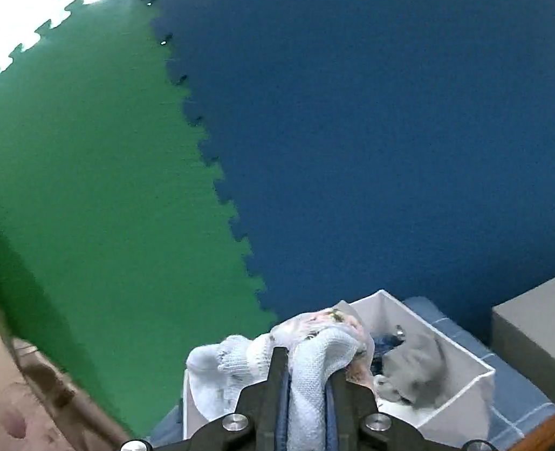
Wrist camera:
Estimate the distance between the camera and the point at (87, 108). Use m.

0.495

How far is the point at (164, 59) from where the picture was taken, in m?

0.481

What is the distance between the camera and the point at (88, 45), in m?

0.453

